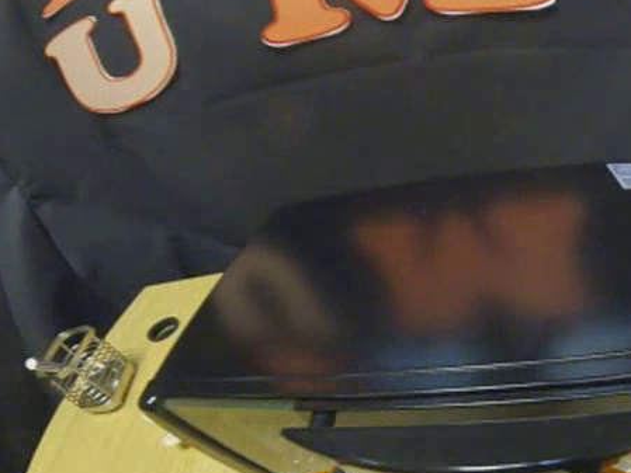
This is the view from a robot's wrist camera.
From where the picture was taken, point <430, 167> is about 57.6cm away.
The estimated depth of point <241, 128> from the camera is 62.1cm.
Relative to the camera, point <308, 86> sits at a depth of 55.1cm.
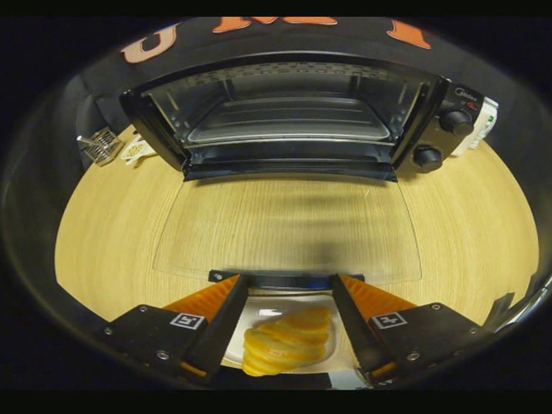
From where the picture was taken, point <304, 161> is about 26.2cm away.
The estimated depth of point <215, 268> from the camera is 21.2cm.
Relative to the camera, point <258, 169> sits at a depth of 26.1cm.
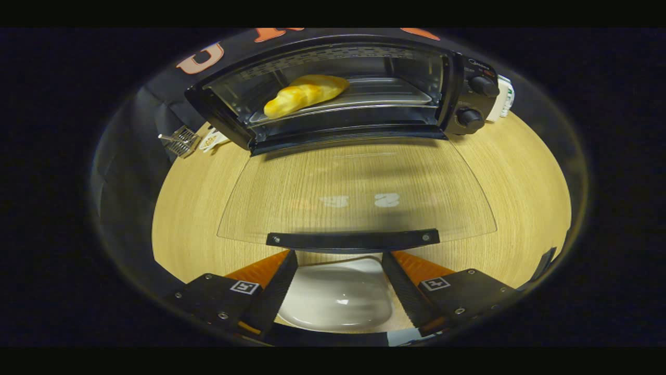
From where the picture was taken, point <323, 266> is about 16.3cm away.
The estimated depth of point <398, 155> from the camera is 20.4cm.
Relative to the camera, point <250, 192> sits at a depth of 23.6cm.
